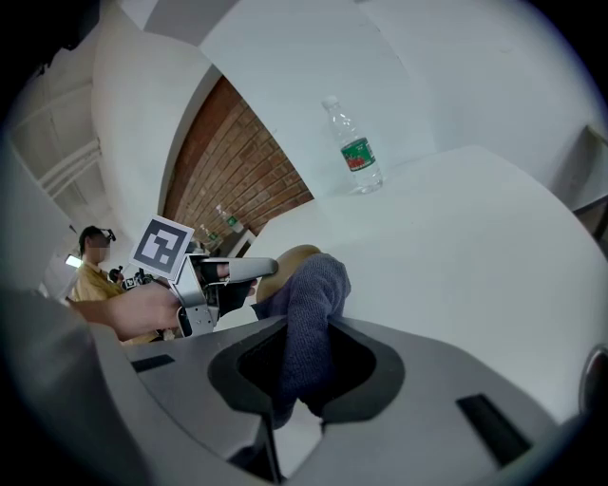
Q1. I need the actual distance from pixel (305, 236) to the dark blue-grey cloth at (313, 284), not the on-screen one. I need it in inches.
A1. Close to 9.5 in.

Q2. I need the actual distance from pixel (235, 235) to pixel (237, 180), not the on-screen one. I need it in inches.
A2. Close to 14.8 in.

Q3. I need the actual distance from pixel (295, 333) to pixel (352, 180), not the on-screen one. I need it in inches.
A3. Close to 17.0 in.

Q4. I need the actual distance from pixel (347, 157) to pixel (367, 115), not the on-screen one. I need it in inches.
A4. Close to 5.8 in.

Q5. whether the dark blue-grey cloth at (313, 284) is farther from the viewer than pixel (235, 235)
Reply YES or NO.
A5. NO

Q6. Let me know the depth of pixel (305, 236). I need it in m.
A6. 0.339 m.

